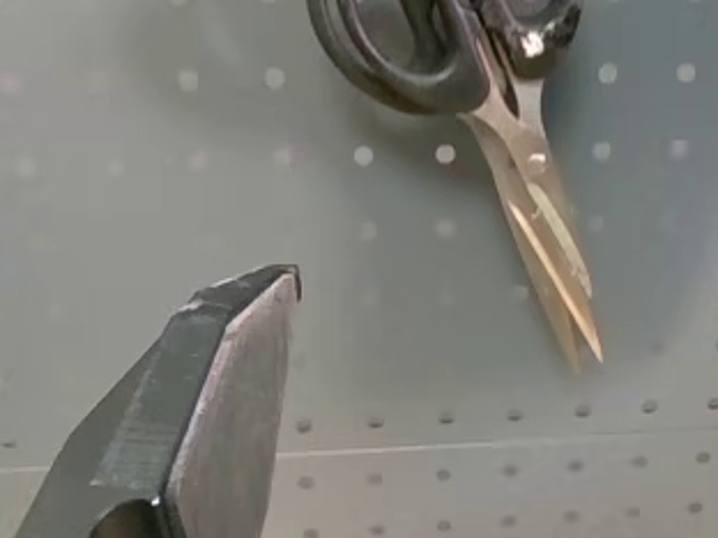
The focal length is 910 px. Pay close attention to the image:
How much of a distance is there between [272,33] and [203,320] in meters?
0.163

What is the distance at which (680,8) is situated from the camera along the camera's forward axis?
0.820 ft

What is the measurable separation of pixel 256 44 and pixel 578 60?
9.1 cm

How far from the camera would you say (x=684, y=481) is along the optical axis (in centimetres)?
32.3

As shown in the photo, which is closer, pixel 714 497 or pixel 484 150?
pixel 484 150

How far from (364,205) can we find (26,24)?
0.103 metres

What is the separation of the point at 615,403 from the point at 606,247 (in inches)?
2.37

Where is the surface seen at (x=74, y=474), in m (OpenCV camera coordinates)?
(-0.025, 0.018, 0.086)

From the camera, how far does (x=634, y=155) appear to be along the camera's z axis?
10.58 inches

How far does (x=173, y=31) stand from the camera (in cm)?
25.5

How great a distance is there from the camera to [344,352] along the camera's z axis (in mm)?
298

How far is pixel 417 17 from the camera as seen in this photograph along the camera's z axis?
0.742 ft

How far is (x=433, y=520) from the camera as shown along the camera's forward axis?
0.328 meters

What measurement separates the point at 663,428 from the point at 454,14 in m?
0.174

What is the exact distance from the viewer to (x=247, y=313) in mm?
111

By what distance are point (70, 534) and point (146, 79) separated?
0.199 m

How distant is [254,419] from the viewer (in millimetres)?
112

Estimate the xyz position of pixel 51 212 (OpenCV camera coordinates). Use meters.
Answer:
(-0.087, -0.016, 0.277)

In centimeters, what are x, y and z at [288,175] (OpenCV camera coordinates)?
(-2.0, -2.7, 27.2)
